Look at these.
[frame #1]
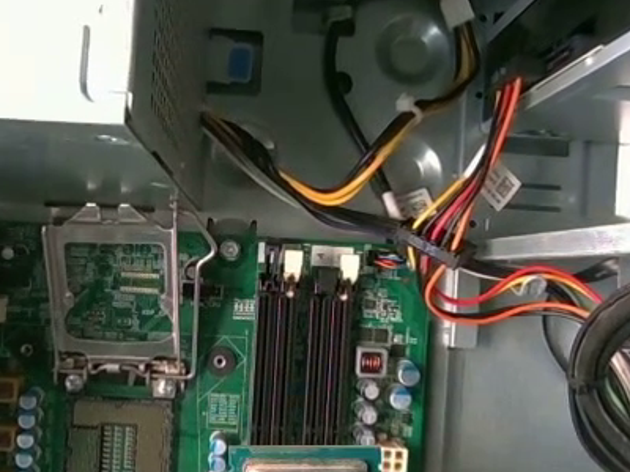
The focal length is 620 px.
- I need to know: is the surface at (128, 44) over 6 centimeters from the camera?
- yes
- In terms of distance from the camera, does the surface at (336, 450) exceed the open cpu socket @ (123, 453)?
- no
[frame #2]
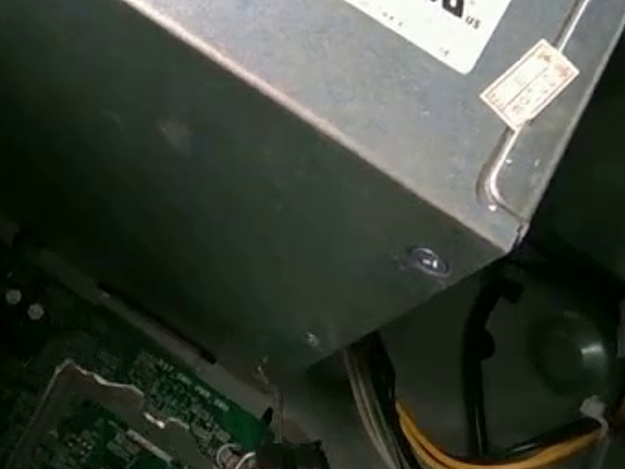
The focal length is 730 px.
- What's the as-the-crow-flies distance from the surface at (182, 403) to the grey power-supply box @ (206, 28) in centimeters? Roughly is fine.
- 15 centimeters
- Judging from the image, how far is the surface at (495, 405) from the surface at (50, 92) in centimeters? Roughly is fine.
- 18 centimeters
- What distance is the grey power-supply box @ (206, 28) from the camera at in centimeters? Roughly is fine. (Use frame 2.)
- 9 centimeters
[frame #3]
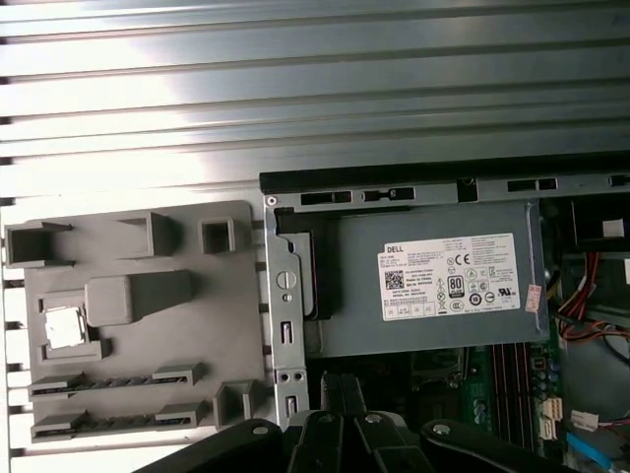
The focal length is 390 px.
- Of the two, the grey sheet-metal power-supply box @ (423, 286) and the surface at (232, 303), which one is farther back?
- the surface at (232, 303)
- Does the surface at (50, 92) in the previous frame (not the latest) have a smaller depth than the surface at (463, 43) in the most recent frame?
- yes
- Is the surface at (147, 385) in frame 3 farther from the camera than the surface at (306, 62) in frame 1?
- yes
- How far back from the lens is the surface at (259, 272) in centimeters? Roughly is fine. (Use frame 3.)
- 37 centimeters
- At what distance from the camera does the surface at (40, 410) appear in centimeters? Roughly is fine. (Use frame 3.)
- 36 centimeters
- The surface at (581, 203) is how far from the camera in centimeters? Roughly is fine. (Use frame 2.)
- 24 centimeters
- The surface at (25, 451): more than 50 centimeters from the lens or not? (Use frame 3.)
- no
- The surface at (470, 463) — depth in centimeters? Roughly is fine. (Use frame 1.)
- 26 centimeters
